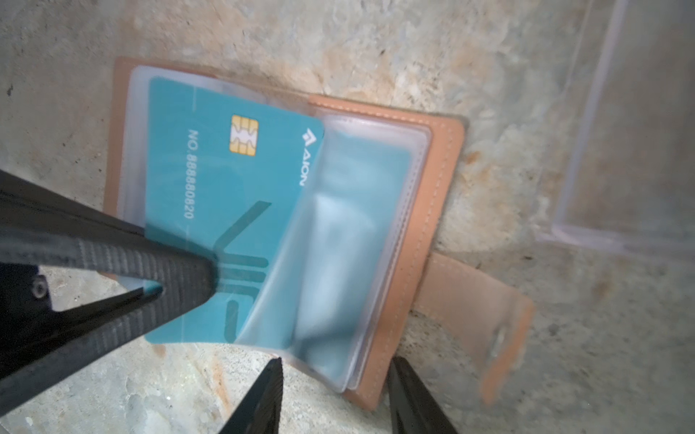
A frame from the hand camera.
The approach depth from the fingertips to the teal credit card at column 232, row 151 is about 0.02 m.
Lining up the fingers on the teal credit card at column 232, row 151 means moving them 0.04 m to the left and 0.07 m up.
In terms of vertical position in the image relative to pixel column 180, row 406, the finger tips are further up.
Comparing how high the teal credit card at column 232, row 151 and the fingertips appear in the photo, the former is higher.
